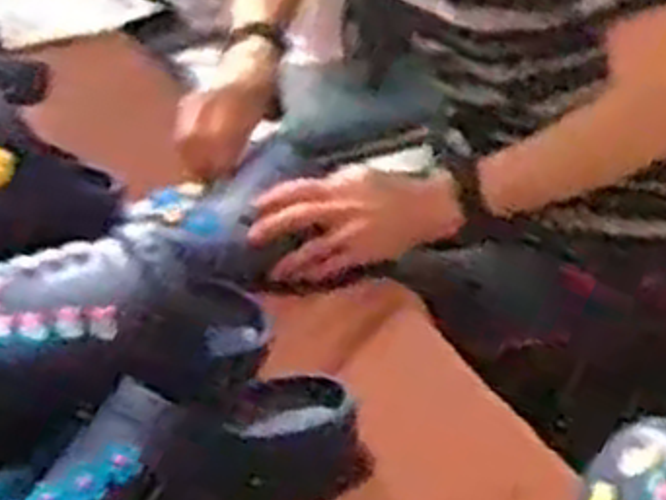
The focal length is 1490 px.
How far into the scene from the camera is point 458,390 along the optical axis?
101.0cm

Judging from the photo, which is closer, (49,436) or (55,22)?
(49,436)

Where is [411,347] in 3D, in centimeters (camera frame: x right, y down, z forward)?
(5.6, 7.0, 106.6)

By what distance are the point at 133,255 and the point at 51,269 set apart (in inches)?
2.12

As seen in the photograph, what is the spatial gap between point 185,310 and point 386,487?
191 mm

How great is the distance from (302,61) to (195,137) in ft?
0.66

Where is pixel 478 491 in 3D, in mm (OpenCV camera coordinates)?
(91, 151, 930)

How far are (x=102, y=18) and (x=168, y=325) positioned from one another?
107.1cm

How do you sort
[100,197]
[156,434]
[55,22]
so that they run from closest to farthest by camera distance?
[156,434] < [100,197] < [55,22]

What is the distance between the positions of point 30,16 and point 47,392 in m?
1.08

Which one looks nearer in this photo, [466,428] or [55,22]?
[466,428]

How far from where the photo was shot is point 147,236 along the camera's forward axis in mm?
1007

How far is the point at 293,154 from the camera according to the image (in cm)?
138.9

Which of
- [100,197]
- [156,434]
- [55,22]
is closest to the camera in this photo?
[156,434]

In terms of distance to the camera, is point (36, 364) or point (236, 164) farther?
point (236, 164)

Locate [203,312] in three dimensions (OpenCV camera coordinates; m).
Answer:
(-0.090, 0.043, 1.037)

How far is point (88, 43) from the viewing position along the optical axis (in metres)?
1.98

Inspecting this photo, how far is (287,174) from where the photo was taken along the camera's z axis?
1384 mm

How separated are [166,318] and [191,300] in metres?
0.02

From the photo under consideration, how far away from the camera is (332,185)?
4.409 ft

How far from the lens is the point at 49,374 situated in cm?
95.8

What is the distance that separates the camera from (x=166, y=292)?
3.323 ft

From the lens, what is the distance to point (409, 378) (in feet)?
3.37
